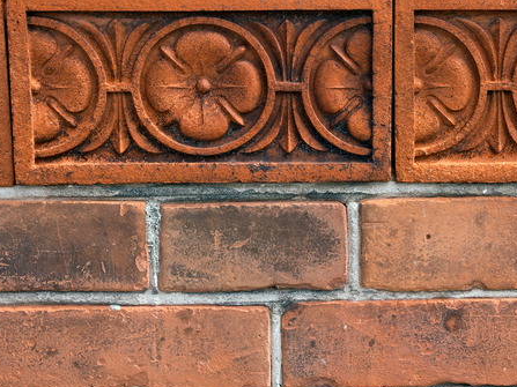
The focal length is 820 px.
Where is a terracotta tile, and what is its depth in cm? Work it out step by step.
Position in the image: (216, 62)
Edges: (15, 87), (390, 83)
Span in the image = √((390 - 15)² + (87 - 83)²) = 375 px
Actual span ≈ 21.2 cm
Depth = focal length · actual span / span in the image = 820 · 21.2 / 375 = 46.4 cm
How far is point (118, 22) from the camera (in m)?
0.46
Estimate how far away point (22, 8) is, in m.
0.45
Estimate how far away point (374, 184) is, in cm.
47.1
